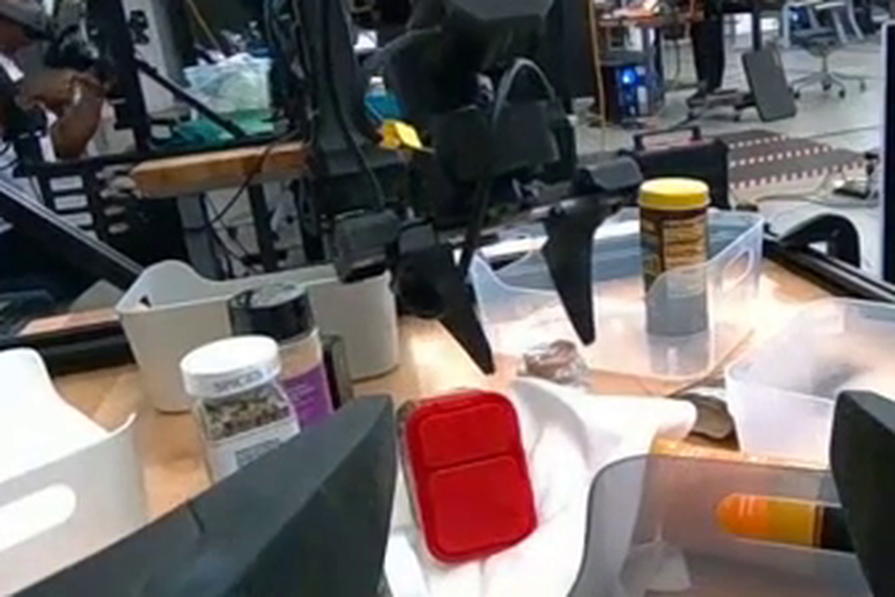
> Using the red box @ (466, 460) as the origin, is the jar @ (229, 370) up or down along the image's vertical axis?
up
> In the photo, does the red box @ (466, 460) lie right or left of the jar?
right
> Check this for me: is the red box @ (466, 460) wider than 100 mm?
no
